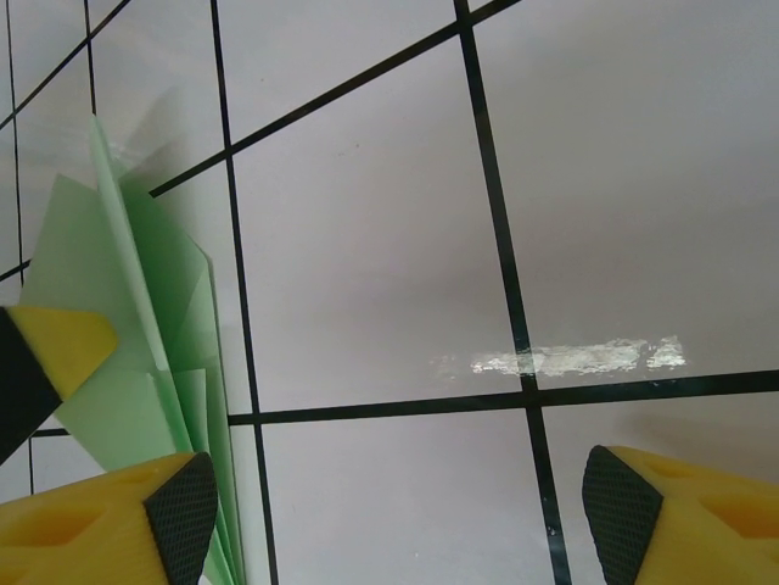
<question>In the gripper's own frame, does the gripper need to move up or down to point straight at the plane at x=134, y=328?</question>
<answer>down</answer>
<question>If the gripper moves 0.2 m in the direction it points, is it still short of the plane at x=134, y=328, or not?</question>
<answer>Nope.</answer>
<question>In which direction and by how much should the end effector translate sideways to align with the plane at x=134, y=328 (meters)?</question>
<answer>left by 0.109</answer>
